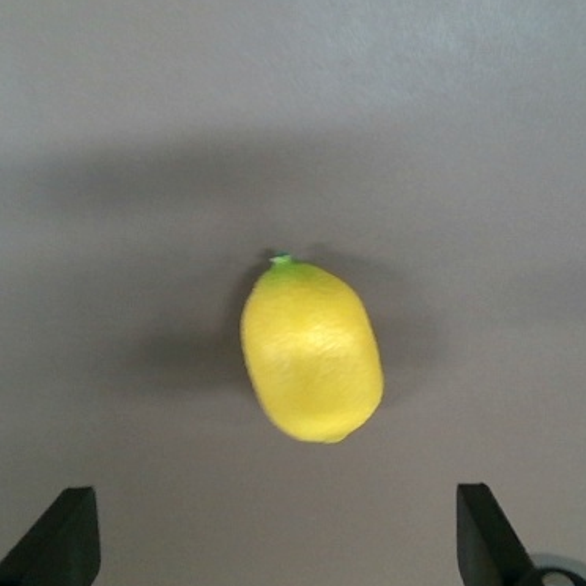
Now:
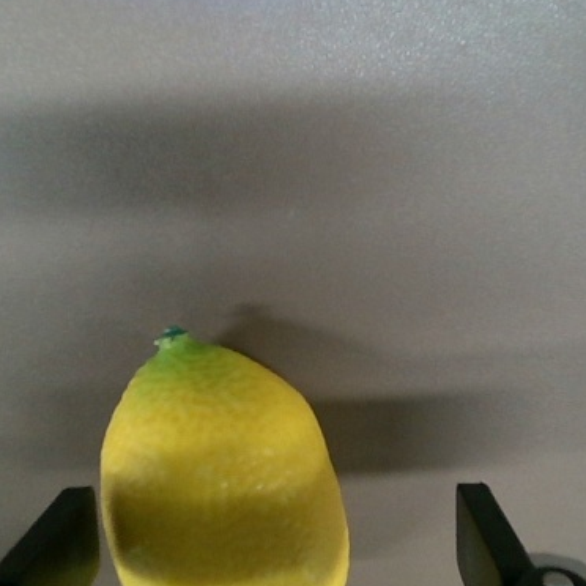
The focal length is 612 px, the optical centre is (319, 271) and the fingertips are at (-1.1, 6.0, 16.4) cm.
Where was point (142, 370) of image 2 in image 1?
[265, 275]
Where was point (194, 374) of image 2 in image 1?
[299, 273]
